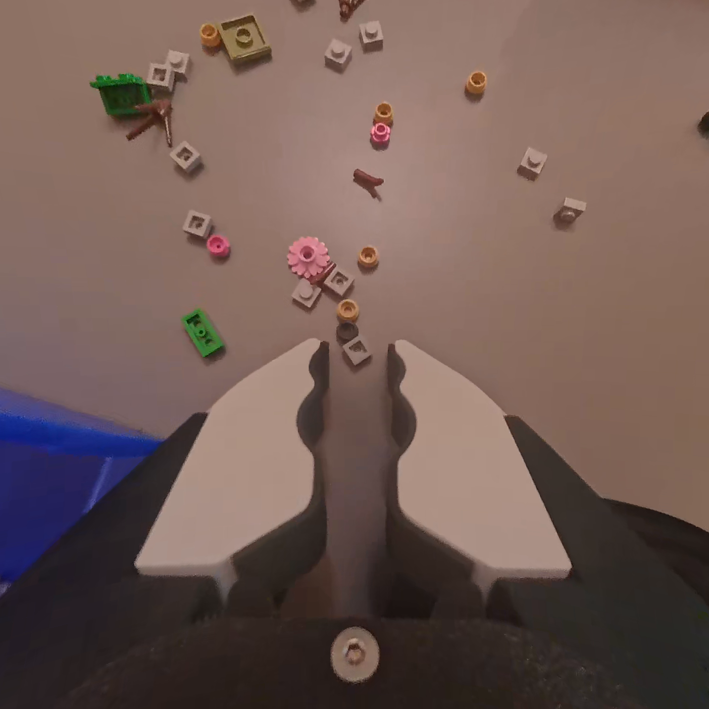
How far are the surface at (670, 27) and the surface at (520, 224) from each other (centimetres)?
Approximately 10.5 cm.
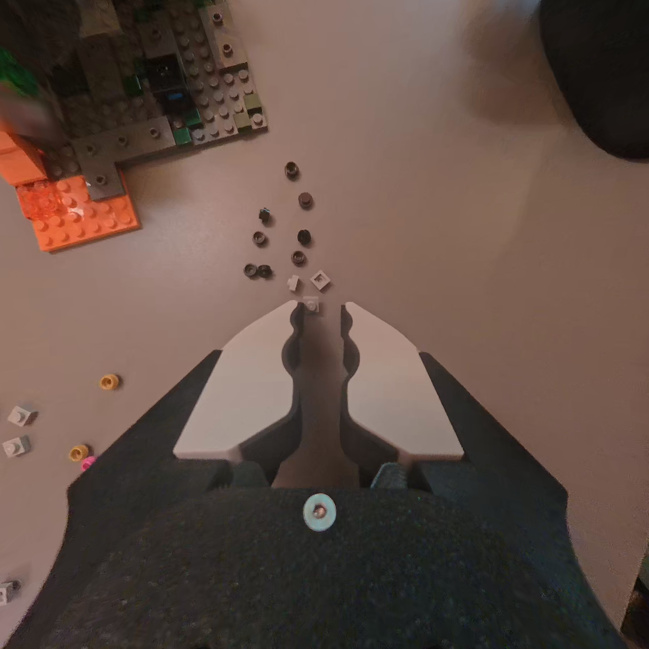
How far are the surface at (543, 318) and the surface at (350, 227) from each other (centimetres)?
Approximately 12.4 cm.
